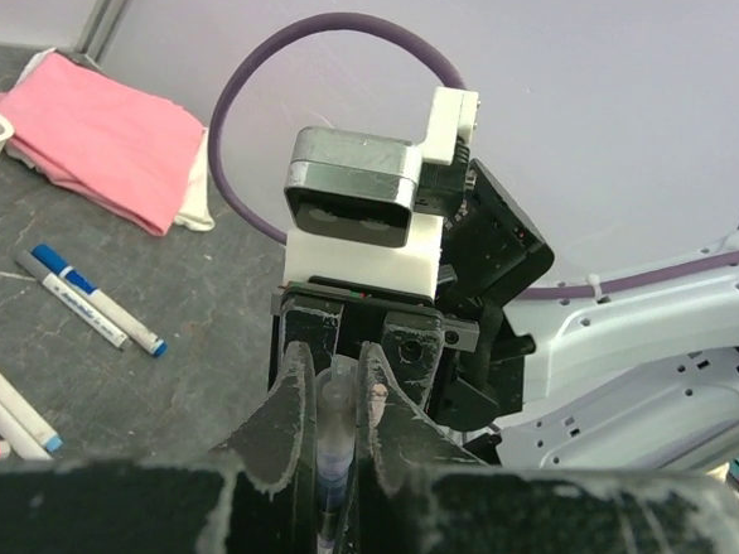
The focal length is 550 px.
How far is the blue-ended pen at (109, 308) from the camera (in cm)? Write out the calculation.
Real span ~ 14.3 cm
Endpoints: (35, 247), (163, 352)
Span in the image = sqrt((163 - 35)**2 + (352 - 247)**2) = 166 px
Depth = focal length * real span / span in the image = 550 * 14.3 / 166 = 47.4 cm
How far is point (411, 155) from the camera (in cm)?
17.1
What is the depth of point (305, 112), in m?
0.750
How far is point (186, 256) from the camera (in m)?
0.622
